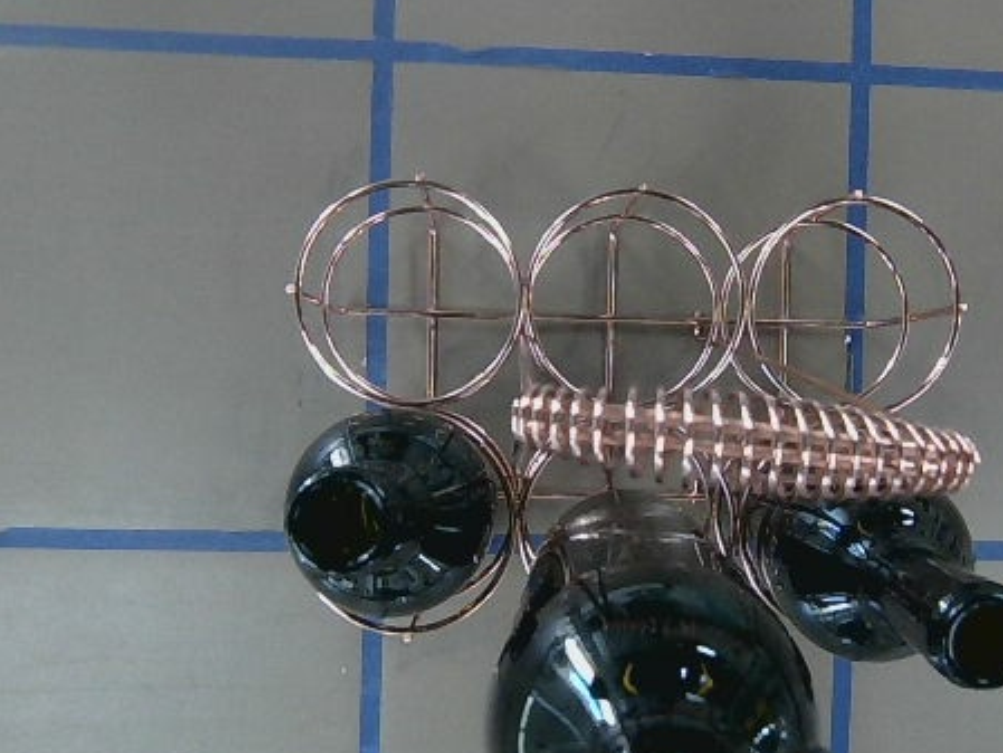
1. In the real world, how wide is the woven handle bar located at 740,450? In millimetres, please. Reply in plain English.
The woven handle bar located at 740,450 is approximately 19 millimetres in width.
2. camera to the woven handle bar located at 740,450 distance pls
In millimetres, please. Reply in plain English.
Along the camera's viewing axis, the woven handle bar located at 740,450 is 194 millimetres out.
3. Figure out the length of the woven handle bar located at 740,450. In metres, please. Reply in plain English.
The physical length of the woven handle bar located at 740,450 comes to roughly 0.091 metres.
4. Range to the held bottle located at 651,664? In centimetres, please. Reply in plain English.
In camera coordinates, the held bottle located at 651,664 has a depth of 19.5 centimetres.
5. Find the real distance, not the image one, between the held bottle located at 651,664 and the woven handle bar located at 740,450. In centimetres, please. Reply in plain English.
Measured point to point, the held bottle located at 651,664 and the woven handle bar located at 740,450 are 4.4 centimetres apart.
